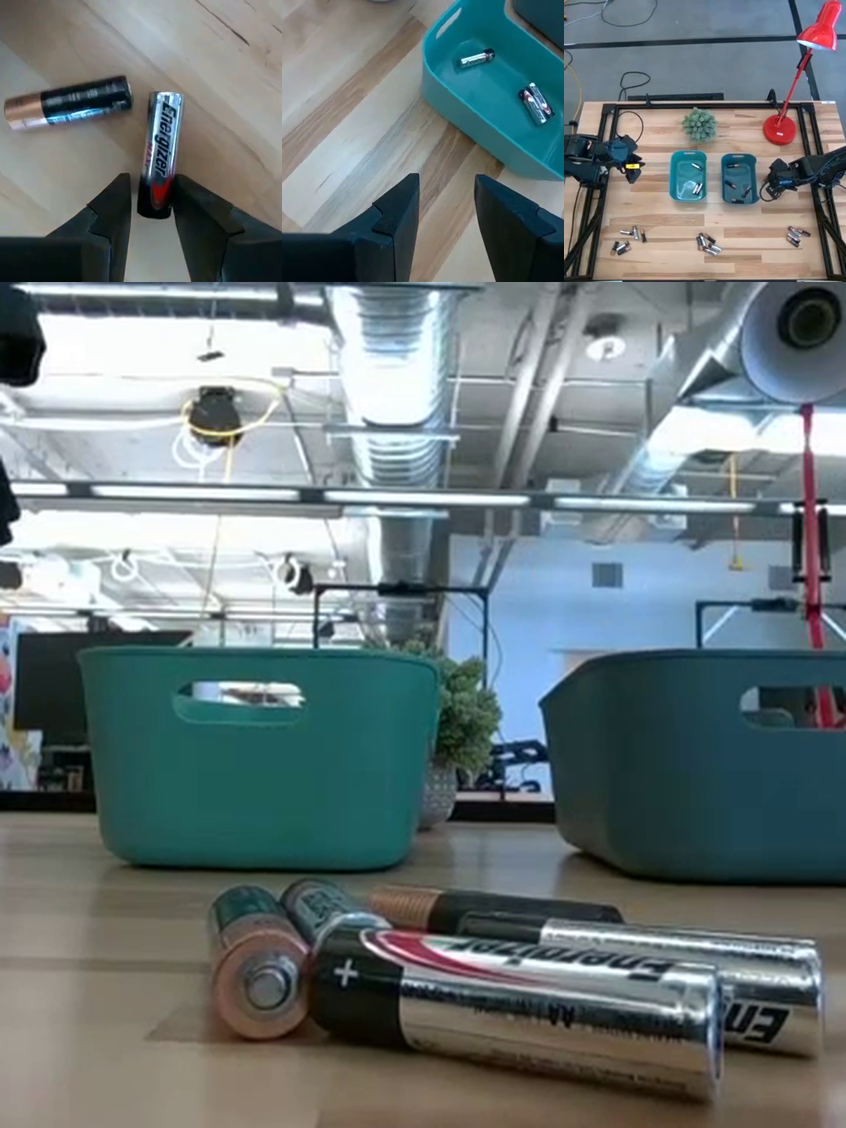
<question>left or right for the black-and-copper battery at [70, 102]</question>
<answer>left</answer>
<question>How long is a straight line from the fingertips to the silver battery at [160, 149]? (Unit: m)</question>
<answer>0.02</answer>
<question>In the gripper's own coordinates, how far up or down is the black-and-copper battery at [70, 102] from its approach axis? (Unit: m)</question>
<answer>0.04 up</answer>
